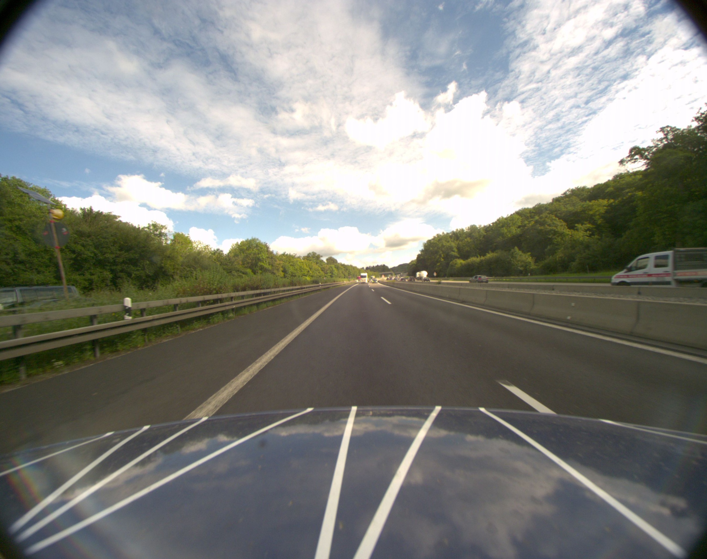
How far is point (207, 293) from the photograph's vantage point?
10667 millimetres

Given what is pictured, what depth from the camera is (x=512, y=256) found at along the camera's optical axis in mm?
61751

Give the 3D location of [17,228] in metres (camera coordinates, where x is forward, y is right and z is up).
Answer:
(19.23, -26.16, 4.19)

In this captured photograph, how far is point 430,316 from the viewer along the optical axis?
10.7 m

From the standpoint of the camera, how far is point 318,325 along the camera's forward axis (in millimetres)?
9438

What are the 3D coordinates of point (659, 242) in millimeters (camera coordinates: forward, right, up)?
(35000, 42982, 5612)

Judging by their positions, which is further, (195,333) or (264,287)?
(264,287)

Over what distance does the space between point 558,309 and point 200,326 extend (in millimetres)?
12970

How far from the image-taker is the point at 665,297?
745 centimetres

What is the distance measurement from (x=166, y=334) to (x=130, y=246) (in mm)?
26799

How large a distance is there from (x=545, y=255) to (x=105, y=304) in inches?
3070

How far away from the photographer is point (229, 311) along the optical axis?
449 inches

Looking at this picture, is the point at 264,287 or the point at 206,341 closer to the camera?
the point at 206,341

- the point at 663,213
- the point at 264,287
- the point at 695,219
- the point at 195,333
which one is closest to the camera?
the point at 195,333

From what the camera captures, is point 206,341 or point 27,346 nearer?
point 27,346

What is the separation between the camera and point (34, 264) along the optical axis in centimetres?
1972

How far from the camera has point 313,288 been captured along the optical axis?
3252 cm

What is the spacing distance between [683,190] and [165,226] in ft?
300

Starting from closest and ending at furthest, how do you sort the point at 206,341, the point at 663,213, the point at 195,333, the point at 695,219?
1. the point at 206,341
2. the point at 195,333
3. the point at 695,219
4. the point at 663,213

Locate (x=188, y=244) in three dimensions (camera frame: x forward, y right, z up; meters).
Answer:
(59.38, -39.74, 9.01)

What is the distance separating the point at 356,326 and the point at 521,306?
6959 millimetres

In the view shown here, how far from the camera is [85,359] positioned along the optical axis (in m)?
5.73

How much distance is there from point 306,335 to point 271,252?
63.5 m
